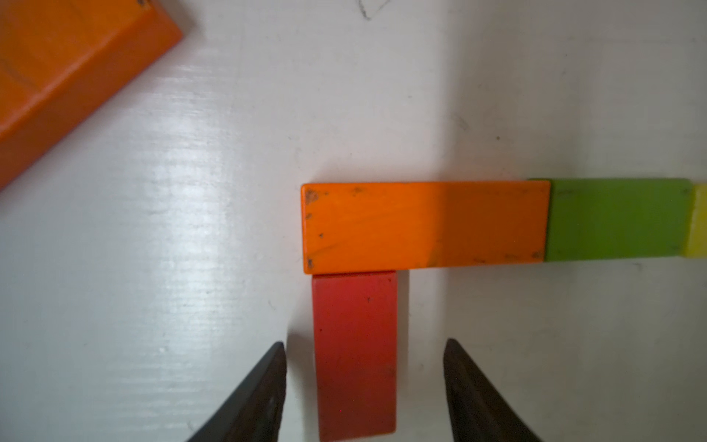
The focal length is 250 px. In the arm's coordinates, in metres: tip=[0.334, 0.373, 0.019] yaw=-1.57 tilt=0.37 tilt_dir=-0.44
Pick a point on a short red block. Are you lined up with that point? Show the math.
Short red block: pixel (354, 355)
Spot straight below the gripper: (359, 358)
Gap right in the image ~ -0.004 m
Gap up in the image ~ 0.005 m
Image right, in the arm's axes = (cos(yaw), sin(yaw)) = (cos(-1.57), sin(-1.57)) = (0.001, -1.000)
Image up, in the arm's axes = (-sin(yaw), cos(yaw)) = (1.000, 0.001)
Move = gap right * image right + gap up * image up = -0.004 * (0.001, -1.000) + 0.005 * (1.000, 0.001) = (0.005, 0.004) m
Goal = tip + move = (0.334, 0.373) + (0.005, 0.004) = (0.339, 0.377) m
Distance to move = sqrt(0.005**2 + 0.004**2) = 0.006 m
Lined up (within 0.02 m)? 0.006 < 0.02, so yes
